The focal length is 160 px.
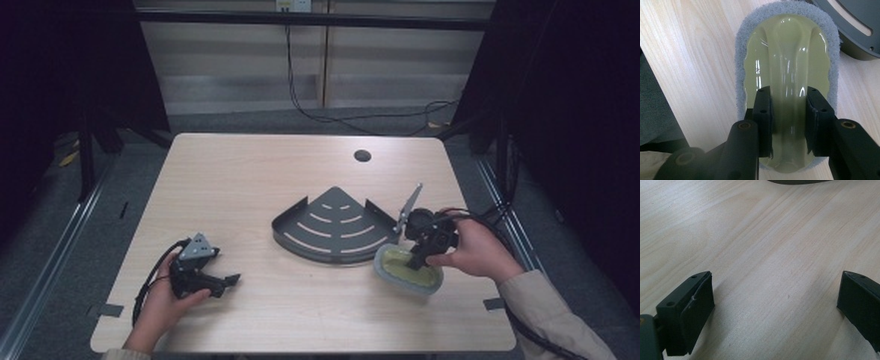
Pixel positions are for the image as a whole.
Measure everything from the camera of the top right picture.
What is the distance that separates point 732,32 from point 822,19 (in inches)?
4.43

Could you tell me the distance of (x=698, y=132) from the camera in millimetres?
210

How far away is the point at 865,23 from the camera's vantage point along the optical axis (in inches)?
6.55

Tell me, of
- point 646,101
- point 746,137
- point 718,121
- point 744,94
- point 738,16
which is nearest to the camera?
point 746,137

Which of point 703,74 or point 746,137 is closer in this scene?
point 746,137

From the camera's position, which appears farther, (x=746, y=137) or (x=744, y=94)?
(x=744, y=94)

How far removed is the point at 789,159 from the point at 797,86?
4.2 cm

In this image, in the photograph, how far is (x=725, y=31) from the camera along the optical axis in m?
0.186

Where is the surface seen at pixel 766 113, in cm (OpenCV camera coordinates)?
(0.3, 1.1, 7.5)

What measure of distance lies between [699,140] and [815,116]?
17.8 centimetres

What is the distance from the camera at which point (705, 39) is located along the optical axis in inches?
7.46

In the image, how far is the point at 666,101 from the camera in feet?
0.940

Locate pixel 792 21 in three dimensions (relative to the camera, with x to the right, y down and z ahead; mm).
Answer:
(18, -38, 89)

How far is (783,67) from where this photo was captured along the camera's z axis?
8.8 cm

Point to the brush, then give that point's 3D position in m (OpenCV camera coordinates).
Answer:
(787, 48), at (0.015, -0.022, 0.088)

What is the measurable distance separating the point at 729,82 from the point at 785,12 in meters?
0.115

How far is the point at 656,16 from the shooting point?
192mm

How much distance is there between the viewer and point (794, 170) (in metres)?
0.093
